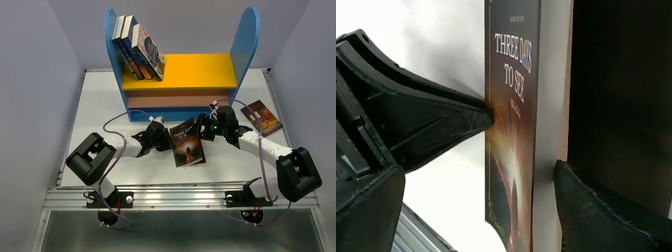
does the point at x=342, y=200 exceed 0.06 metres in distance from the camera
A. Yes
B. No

A

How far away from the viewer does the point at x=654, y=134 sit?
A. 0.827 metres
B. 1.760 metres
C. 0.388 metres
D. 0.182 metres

D

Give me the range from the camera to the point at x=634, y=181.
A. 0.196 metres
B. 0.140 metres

A

